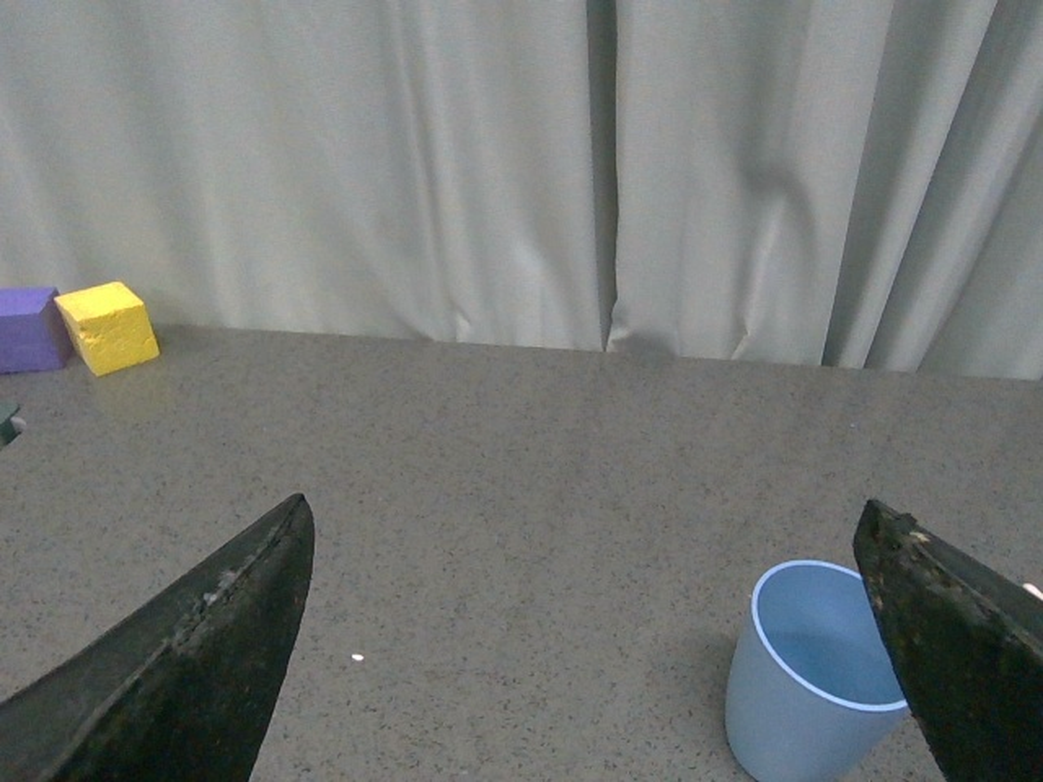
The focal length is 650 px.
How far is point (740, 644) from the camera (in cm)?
31.7
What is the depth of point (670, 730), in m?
0.347
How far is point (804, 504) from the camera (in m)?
0.516
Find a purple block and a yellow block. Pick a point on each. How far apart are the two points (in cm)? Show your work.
Purple block: pixel (28, 331), depth ~ 58.6 cm
Yellow block: pixel (108, 328), depth ~ 59.5 cm
Difference across the image ~ 6.7 cm
Depth difference = 59.5 - 58.6 = 0.9 cm
Distance = sqrt(difference across the image**2 + depth difference**2) = sqrt(6.7**2 + 0.9**2) = 6.8 cm
